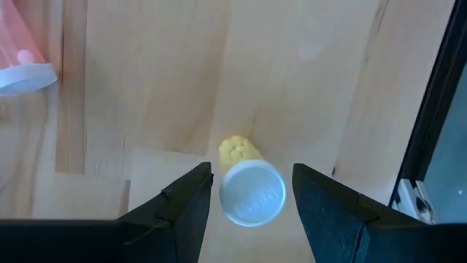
Prompt: If a tool must reach the pink bottle at (28,74) from the side not facing the white cap at (252,193), is that right or left, from the camera's view?
(A) right
(B) left
Response: B

Prompt: Compared with the spot now at the image centre, does the pink bottle at (28,74) slip out of the picture later or earlier when the camera turns right?
(A) later
(B) earlier
Response: B

